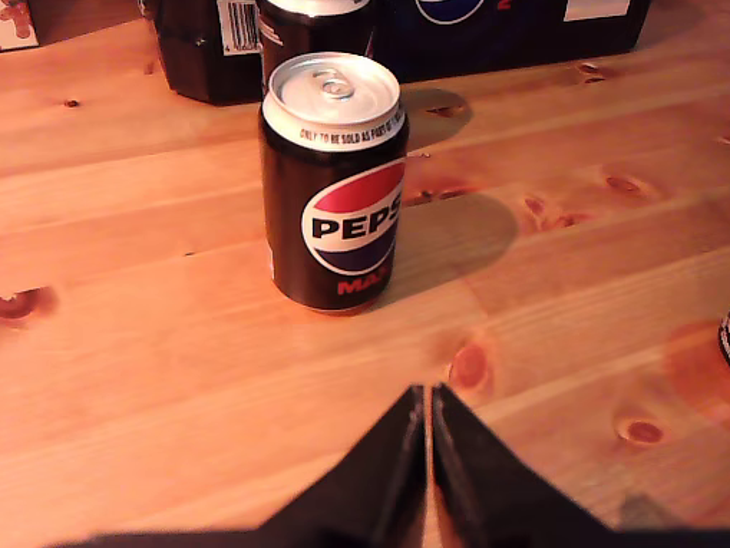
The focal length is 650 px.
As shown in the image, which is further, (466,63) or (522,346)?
(466,63)

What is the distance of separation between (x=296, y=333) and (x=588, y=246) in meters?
0.18

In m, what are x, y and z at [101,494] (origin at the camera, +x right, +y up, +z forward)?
(-0.103, -0.086, 0.265)

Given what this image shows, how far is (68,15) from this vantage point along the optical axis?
1.707 ft

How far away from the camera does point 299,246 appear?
0.29 metres

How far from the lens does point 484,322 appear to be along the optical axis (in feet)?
1.10

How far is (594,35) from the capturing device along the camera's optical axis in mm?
515

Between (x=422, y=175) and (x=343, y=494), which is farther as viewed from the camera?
(x=422, y=175)

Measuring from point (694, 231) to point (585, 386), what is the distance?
15.1 cm

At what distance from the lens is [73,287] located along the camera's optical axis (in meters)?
0.34

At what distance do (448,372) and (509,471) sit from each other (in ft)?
0.72

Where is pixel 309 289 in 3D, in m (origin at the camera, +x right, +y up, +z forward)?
(-0.027, -0.007, 0.316)

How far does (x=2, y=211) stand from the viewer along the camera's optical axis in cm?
37.0

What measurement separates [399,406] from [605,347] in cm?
24.0

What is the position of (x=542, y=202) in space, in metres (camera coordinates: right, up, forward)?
(0.112, 0.045, 0.403)

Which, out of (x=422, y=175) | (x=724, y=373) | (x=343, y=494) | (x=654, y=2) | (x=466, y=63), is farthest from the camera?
(x=654, y=2)

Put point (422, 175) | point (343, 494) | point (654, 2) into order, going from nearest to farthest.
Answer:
point (343, 494) < point (422, 175) < point (654, 2)

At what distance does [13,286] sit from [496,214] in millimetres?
264

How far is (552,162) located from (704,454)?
0.21 meters

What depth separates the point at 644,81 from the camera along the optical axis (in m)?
0.51

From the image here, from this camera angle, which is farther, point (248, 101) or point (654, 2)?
point (654, 2)

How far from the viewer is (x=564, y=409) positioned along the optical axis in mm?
301

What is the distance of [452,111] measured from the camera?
18.40 inches
